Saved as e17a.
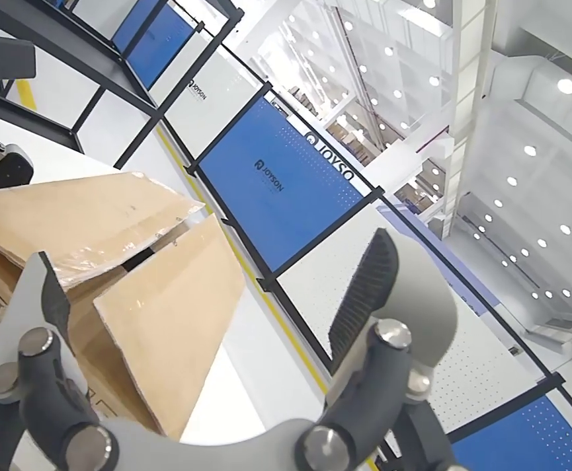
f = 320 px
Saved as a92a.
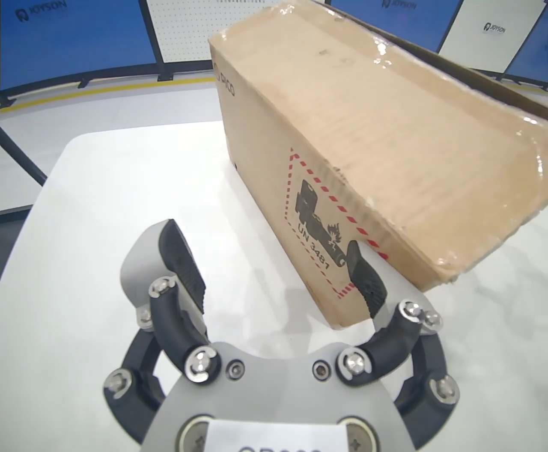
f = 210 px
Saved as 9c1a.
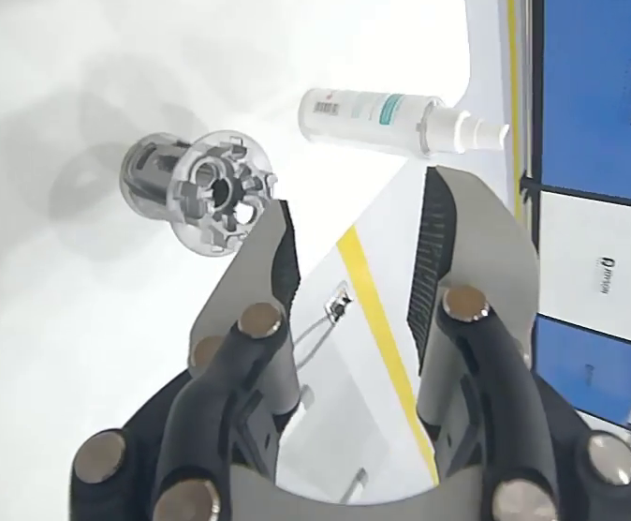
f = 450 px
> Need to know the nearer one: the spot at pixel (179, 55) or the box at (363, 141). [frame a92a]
The box at (363, 141) is closer to the camera.
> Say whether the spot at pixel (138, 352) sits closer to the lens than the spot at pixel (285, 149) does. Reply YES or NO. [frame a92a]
YES
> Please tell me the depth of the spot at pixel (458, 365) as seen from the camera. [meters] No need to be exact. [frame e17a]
The spot at pixel (458, 365) sits about 2.1 m away.
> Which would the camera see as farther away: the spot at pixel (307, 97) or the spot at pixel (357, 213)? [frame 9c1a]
The spot at pixel (357, 213) lies farther out.
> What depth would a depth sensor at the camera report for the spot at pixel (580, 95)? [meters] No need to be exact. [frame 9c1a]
That's 2.2 m.
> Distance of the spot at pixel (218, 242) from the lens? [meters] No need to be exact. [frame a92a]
0.3 m from the camera.
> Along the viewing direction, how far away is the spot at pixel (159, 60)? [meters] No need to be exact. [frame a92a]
Roughly 1.7 m.
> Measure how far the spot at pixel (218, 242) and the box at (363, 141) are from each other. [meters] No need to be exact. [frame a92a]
Straight line: 0.2 m.
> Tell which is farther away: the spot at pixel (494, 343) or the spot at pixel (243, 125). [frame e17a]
Probably the spot at pixel (243, 125).
